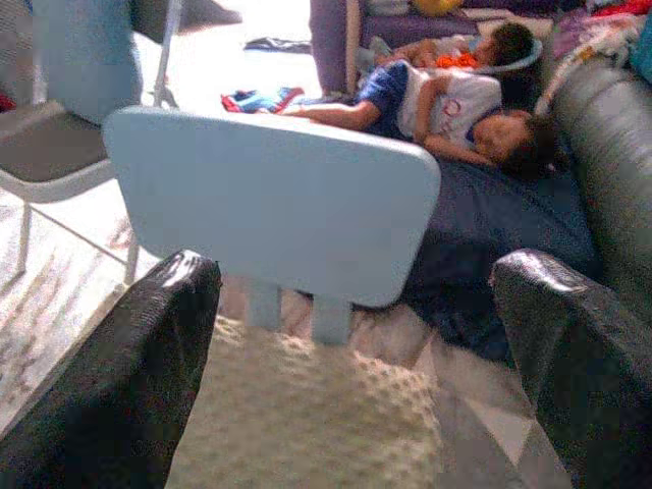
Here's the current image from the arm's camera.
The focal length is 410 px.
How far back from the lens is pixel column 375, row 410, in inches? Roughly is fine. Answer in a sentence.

Judging by eye, pixel column 375, row 410 is 17 inches from the camera.

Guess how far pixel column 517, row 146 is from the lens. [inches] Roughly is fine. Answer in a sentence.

The z-distance from the camera to pixel column 517, row 146 is 38 inches.

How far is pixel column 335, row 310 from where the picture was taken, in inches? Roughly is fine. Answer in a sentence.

The camera is separated from pixel column 335, row 310 by 19 inches.

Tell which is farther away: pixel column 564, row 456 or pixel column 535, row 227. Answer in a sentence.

Of pixel column 564, row 456 and pixel column 535, row 227, the camera is farther from pixel column 535, row 227.

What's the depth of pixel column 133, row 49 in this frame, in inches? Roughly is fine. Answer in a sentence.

Seen from the camera, pixel column 133, row 49 lies at a depth of 31 inches.

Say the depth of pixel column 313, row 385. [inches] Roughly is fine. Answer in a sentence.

From where the picture was taken, pixel column 313, row 385 is about 17 inches away.

